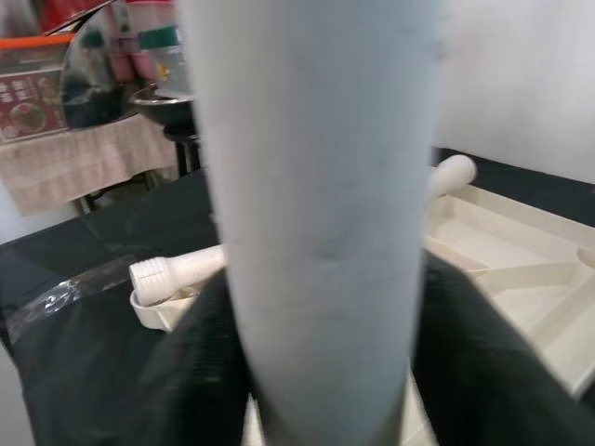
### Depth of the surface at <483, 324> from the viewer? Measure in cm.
~6.3 centimetres.

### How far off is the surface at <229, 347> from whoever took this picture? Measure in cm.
~6.2 centimetres.

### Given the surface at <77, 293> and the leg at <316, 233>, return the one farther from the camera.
The surface at <77, 293>.

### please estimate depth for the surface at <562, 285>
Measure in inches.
~15.9 inches.

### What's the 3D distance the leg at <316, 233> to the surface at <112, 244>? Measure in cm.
~57.4 centimetres.

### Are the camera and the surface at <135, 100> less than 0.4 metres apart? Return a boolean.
False

